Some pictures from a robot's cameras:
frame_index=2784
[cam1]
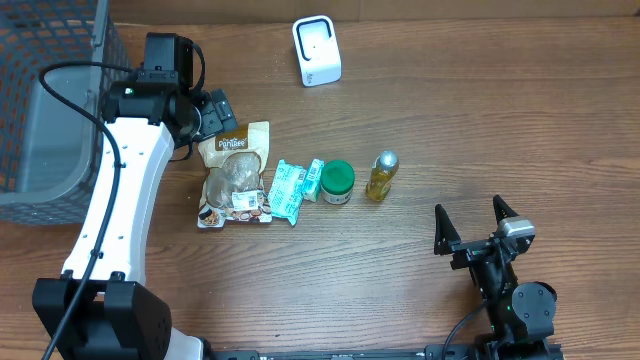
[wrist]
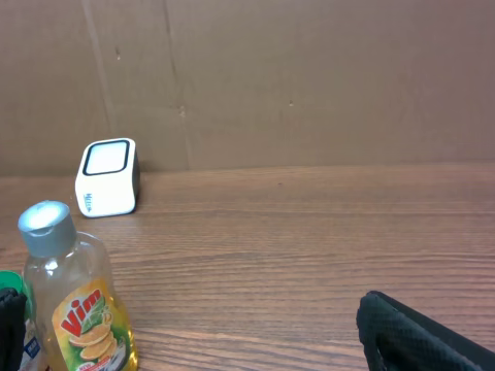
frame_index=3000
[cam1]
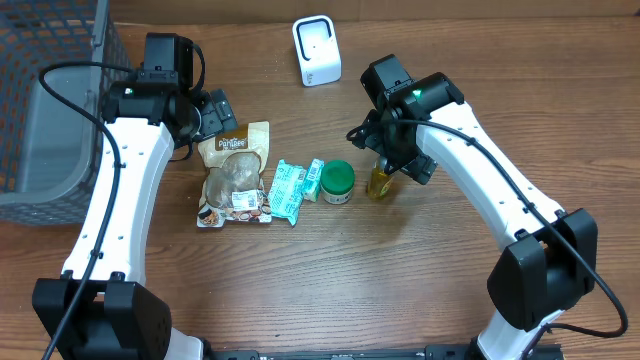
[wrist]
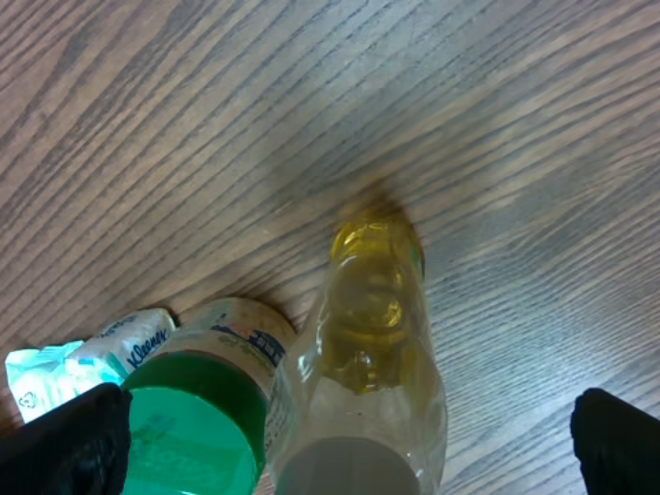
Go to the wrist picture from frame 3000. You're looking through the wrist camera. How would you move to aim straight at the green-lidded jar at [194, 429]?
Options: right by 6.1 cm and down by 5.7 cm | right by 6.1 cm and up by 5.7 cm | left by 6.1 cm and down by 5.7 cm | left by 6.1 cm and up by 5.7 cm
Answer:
left by 6.1 cm and down by 5.7 cm
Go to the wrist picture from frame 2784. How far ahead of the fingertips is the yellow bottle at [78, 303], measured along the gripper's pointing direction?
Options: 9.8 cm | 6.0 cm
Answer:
9.8 cm
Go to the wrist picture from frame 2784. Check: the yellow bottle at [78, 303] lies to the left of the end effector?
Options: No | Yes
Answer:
Yes
